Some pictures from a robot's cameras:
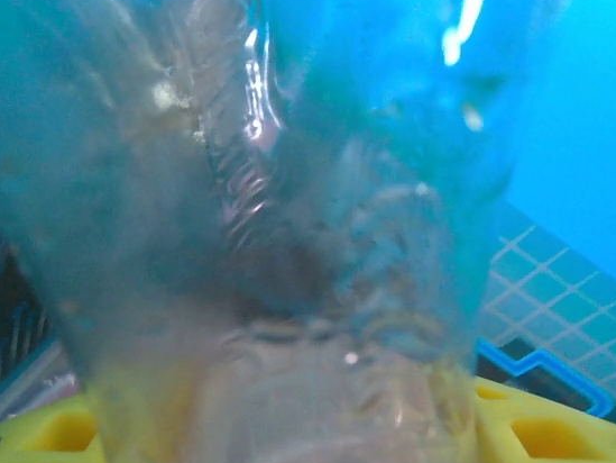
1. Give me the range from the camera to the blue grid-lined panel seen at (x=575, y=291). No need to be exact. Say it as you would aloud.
Forty-one centimetres.
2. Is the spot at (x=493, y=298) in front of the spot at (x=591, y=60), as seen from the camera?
No.
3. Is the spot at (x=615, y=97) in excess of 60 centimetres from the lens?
No.
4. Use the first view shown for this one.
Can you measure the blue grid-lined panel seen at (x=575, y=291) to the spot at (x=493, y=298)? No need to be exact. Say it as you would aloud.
Seven centimetres.
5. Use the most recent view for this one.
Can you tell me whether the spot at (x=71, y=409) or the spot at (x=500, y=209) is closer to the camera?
The spot at (x=71, y=409).
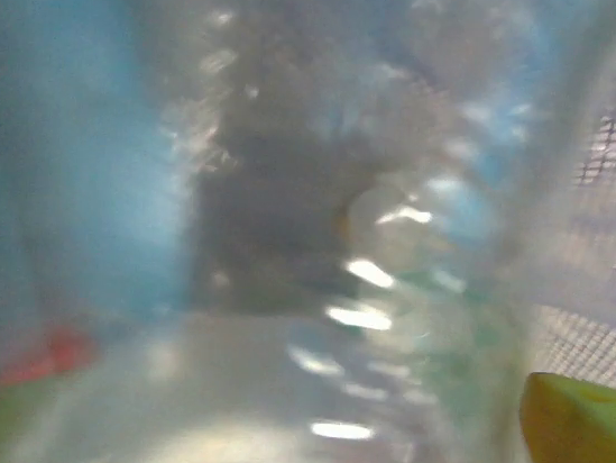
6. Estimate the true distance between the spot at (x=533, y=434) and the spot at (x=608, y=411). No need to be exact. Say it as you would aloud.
Two centimetres.
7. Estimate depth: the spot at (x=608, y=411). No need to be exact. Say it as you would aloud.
Seven centimetres.
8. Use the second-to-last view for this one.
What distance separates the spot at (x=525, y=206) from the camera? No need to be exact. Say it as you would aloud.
Thirty-eight centimetres.
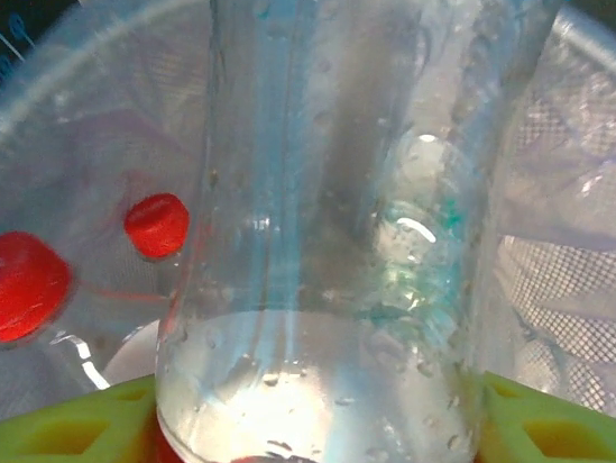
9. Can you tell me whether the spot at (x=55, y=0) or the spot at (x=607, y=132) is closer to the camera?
The spot at (x=607, y=132).
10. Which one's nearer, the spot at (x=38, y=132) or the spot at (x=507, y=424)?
The spot at (x=507, y=424).
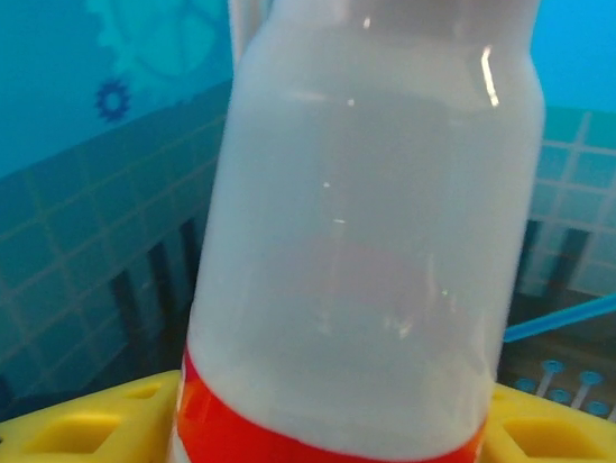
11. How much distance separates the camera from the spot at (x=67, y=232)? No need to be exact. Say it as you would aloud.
Twenty-eight centimetres.
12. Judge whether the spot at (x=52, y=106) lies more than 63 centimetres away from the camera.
No.
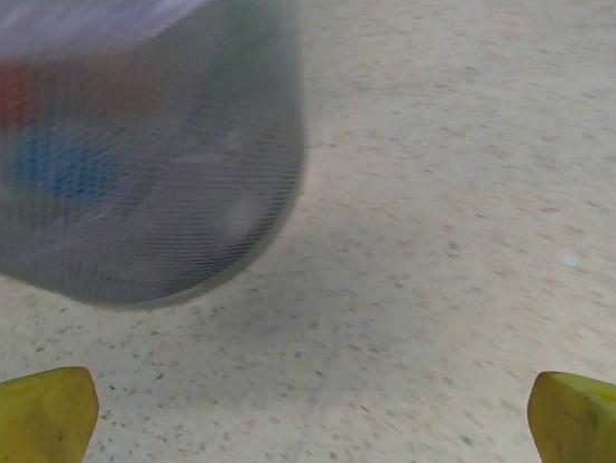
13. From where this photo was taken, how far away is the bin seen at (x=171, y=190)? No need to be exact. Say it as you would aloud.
Eighteen centimetres.
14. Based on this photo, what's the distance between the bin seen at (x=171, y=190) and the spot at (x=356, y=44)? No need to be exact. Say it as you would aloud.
Twenty-three centimetres.
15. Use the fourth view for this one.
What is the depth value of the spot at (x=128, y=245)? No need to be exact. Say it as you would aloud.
Thirty-four centimetres.
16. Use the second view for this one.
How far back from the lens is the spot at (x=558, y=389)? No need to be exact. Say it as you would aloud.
Eight centimetres.
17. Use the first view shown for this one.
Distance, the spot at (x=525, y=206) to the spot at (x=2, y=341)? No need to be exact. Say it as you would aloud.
Forty-nine centimetres.
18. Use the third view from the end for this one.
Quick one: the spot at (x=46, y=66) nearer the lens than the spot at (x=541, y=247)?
Yes.
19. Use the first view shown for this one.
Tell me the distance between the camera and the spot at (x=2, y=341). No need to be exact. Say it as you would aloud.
Thirty-nine centimetres.
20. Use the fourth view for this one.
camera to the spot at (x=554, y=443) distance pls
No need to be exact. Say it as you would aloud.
Seven centimetres.
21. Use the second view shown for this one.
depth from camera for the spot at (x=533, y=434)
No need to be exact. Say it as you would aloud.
Nine centimetres.
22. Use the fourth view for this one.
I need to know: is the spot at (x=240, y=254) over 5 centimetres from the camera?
Yes.
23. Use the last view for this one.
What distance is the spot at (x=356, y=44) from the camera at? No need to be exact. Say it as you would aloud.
Thirty-four centimetres.
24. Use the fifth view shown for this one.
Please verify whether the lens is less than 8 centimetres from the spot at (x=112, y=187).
No.
